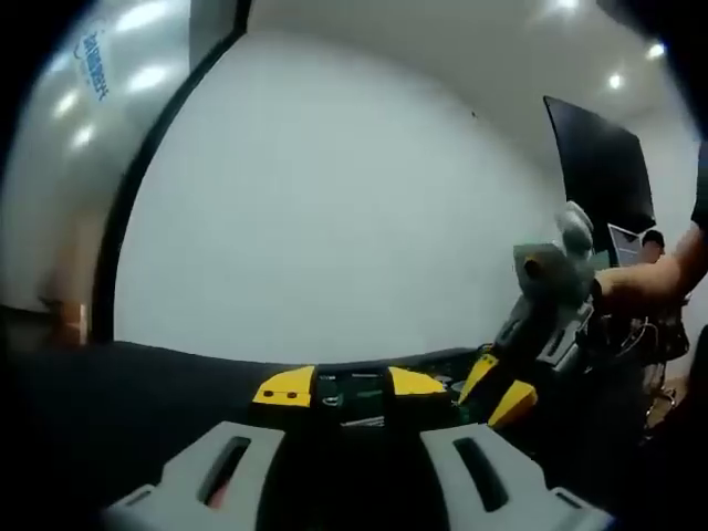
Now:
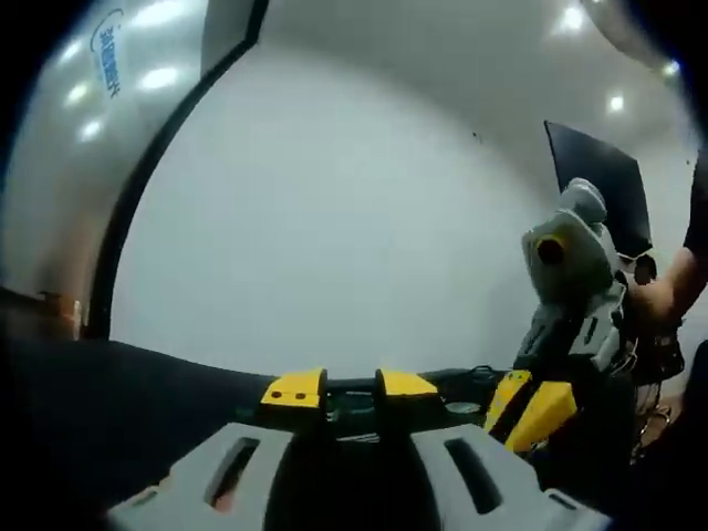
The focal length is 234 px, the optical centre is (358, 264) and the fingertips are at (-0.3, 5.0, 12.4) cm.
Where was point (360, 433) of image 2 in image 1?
[366, 416]
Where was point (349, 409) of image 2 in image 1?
[354, 393]
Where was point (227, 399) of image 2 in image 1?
[224, 392]
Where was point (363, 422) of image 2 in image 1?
[369, 405]
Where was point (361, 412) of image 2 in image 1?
[367, 394]
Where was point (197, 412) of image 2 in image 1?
[195, 407]
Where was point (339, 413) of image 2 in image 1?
[343, 397]
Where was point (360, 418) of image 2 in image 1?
[366, 401]
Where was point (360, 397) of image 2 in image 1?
[366, 380]
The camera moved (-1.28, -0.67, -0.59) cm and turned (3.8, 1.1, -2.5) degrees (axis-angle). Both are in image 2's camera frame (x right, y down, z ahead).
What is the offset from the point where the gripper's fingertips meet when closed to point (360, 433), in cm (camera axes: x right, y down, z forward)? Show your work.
In image 1: (366, 416)
Lens distortion: too large to triangulate
Depth by eye ≈ 19.4 cm
Right of the camera ≈ 0.1 cm
Down from the camera ≈ 17.2 cm
From the fingertips = (right, down, depth) - fingertips = (0.1, 17.2, 19.4) - (-0.3, 5.0, 12.4) = (0.4, 12.2, 7.0) cm
If I closed now, would that point be between the fingertips? no
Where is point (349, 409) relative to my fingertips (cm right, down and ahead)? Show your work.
In image 1: (354, 393)
Lens distortion: too large to triangulate
Depth by eye ≈ 26.4 cm
Right of the camera ≈ -1.3 cm
Down from the camera ≈ 19.0 cm
From the fingertips = (right, down, depth) - fingertips = (-1.3, 19.0, 26.4) - (-0.3, 5.0, 12.4) = (-1.0, 14.0, 14.0) cm
If I closed now, would that point be between the fingertips? no
